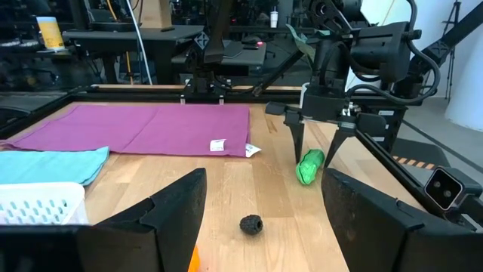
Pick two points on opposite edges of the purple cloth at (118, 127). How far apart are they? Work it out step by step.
Physical size ≈ 45.7 cm
Edges: (40, 126), (248, 131)
Size in the image = √((248 − 40)² + (131 − 126)²) = 208 px
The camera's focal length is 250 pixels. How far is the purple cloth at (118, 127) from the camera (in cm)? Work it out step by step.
Distance from the camera = focal length × physical size / size in the image = 250 × 45.7 / 208 = 54.9 cm
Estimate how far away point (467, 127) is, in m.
2.654
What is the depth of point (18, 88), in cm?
311.4
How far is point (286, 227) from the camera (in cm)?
30.0
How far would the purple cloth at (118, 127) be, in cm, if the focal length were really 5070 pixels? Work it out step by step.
Distance from the camera = focal length × physical size / size in the image = 5070 × 45.7 / 208 = 1113.9 cm
